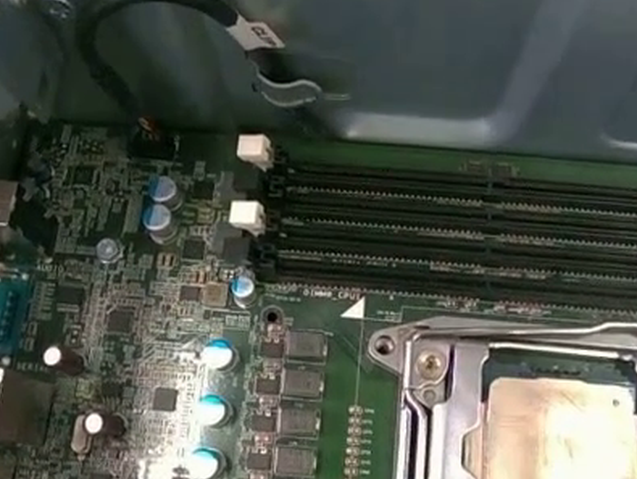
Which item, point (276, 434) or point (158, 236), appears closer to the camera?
point (276, 434)

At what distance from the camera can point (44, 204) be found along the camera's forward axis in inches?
7.62

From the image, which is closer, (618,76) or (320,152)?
(618,76)

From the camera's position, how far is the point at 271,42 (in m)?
0.166

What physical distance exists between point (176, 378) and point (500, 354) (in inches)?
3.51

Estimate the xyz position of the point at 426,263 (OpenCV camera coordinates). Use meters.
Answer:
(0.031, 0.007, 0.184)

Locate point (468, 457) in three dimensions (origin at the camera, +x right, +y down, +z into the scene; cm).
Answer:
(3.9, 5.6, 15.9)

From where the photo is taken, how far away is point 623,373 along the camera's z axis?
0.168 m

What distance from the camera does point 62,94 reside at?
19.0 centimetres

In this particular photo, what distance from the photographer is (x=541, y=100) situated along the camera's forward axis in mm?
175

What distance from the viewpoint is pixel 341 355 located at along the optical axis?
0.175 meters

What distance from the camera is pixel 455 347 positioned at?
17.0cm

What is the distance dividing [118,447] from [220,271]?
0.056 m

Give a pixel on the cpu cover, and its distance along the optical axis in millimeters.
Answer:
(458, 452), 159 millimeters

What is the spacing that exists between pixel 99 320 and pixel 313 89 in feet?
0.289

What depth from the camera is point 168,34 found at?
6.46 inches

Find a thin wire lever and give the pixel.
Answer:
(610, 326)

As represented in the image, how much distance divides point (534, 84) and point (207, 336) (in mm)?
111
